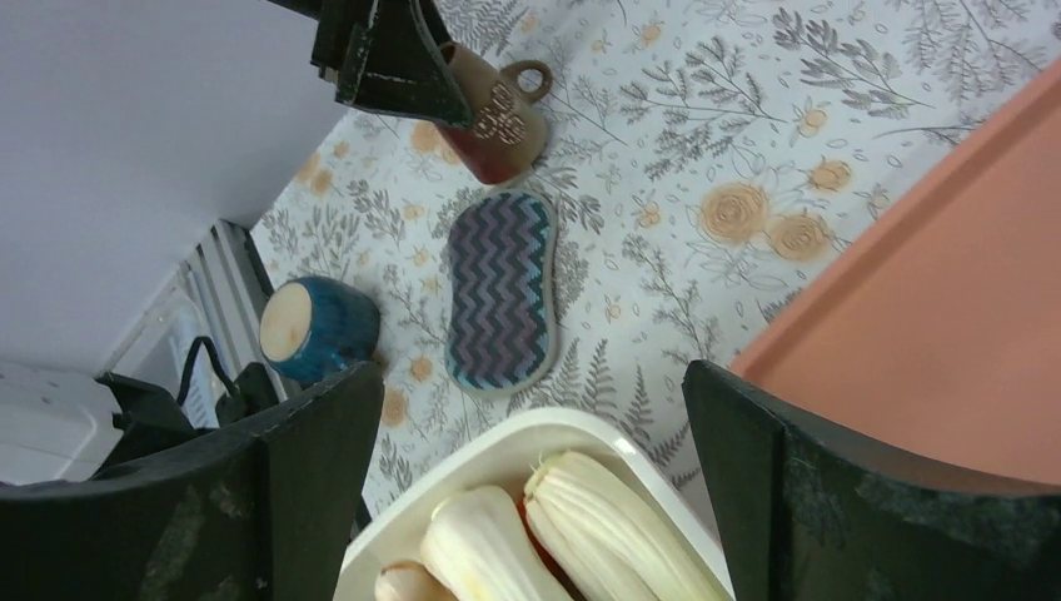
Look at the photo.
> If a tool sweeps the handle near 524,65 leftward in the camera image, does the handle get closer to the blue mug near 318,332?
Yes.
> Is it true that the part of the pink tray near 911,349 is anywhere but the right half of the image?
No.
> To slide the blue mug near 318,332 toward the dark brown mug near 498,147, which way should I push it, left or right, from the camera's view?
Right.
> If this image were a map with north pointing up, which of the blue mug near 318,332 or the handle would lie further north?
The handle.
